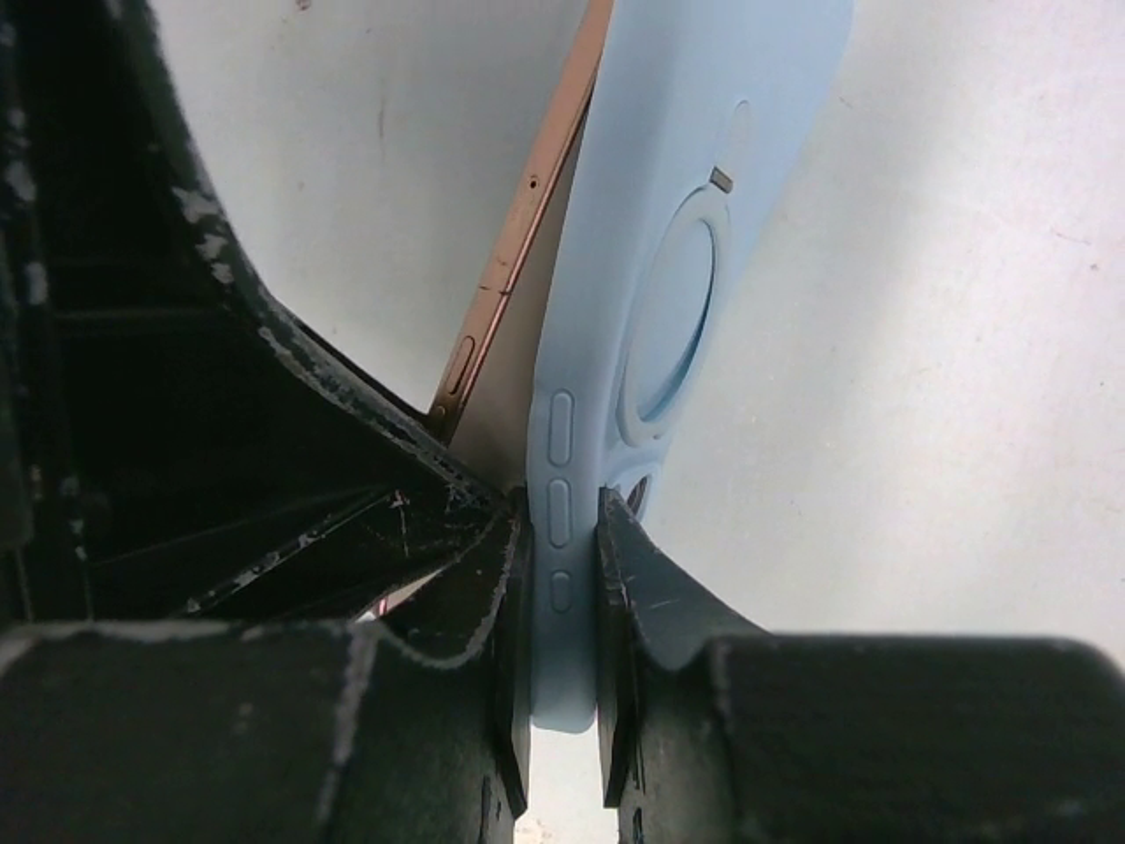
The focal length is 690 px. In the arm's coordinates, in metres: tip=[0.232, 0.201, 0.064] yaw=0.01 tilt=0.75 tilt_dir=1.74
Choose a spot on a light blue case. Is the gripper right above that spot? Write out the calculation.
Light blue case: pixel (712, 87)
Where the gripper would land: (588, 467)
Offset right in the image ≈ 0.029 m
Offset up in the image ≈ 0.076 m
Image right, in the arm's axes = (cos(yaw), sin(yaw)) = (cos(0.01), sin(0.01)) = (1.000, 0.010)
Image up, in the arm's axes = (-sin(yaw), cos(yaw)) = (-0.010, 1.000)
Move = offset right * image right + offset up * image up = 0.029 * (1.000, 0.010) + 0.076 * (-0.010, 1.000) = (0.028, 0.076) m
Goal = tip + move = (0.232, 0.201) + (0.028, 0.076) = (0.260, 0.277) m
Length of the move = sqrt(0.028^2 + 0.076^2) = 0.081 m
Lined up (within 0.02 m)? 0.081 >= 0.02, so no
